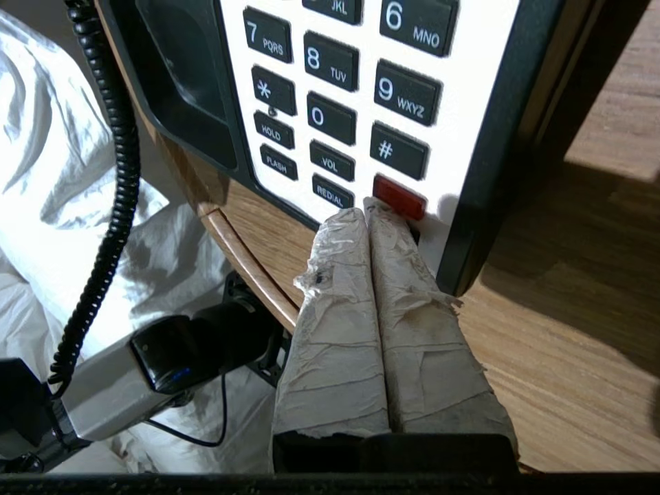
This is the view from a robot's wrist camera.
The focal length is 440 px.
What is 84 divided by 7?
84 divided by 7 is 12.
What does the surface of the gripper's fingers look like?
The fingers are wrapped in wrinkled, pale tape that is torn and frayed in places.
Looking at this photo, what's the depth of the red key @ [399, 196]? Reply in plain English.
In camera coordinates, the red key @ [399, 196] has a depth of 11.4cm.
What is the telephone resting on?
The telephone is resting on a wooden surface.
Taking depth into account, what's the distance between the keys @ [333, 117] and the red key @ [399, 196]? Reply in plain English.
Straight-line distance, the keys @ [333, 117] to the red key @ [399, 196]: 2.6cm.
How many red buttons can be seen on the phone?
There is one red button on the phone.
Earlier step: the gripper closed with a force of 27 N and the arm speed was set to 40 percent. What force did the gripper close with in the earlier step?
The gripper closed with a force of 27 N.
